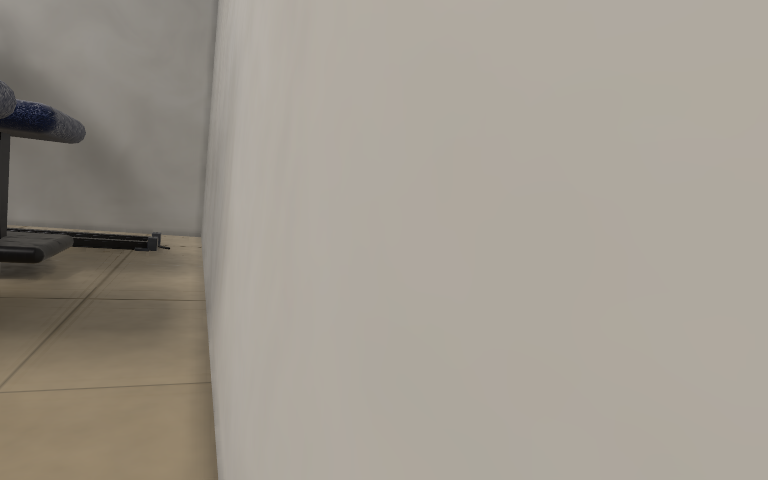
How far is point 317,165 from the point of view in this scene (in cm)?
19.1

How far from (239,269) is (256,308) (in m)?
0.148

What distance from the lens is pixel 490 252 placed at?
0.250 feet

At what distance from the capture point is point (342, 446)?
0.138 meters

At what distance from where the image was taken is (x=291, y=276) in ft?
0.739

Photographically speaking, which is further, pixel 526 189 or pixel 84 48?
pixel 84 48

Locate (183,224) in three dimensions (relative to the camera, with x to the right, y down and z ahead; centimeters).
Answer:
(-124.4, -9.6, 286.9)

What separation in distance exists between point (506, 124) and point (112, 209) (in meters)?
3.101

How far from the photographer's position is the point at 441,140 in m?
0.094

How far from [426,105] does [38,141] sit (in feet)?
10.324

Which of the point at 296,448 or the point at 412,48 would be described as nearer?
the point at 412,48

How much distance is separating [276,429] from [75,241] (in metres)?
2.236

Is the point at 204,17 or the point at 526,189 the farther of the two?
the point at 204,17

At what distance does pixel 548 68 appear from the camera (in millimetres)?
66

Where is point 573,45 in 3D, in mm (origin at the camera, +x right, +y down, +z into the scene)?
(25, -26, 62)

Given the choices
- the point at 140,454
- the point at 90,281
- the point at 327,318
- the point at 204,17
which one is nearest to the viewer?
the point at 327,318

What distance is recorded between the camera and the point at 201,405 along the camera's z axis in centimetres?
71.1

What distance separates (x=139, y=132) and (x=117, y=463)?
102.71 inches

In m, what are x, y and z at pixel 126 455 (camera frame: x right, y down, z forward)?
(-0.314, 0.263, 0.564)

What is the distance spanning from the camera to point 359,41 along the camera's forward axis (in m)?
0.149

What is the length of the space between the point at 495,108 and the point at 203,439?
0.665 meters

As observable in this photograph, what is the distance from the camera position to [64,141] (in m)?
1.574

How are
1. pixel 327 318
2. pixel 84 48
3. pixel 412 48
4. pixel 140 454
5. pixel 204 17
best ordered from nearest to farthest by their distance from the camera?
pixel 412 48 < pixel 327 318 < pixel 140 454 < pixel 84 48 < pixel 204 17
